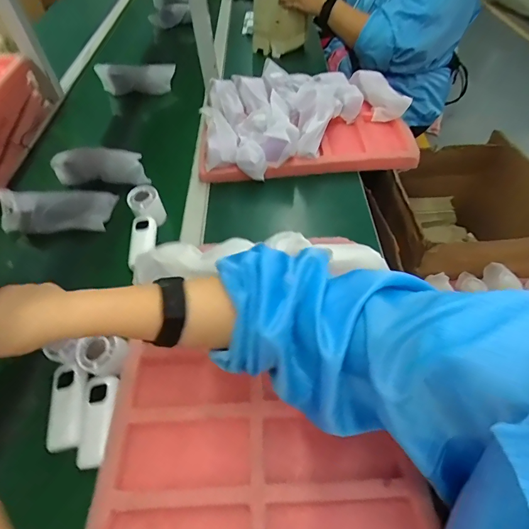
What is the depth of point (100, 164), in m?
0.71
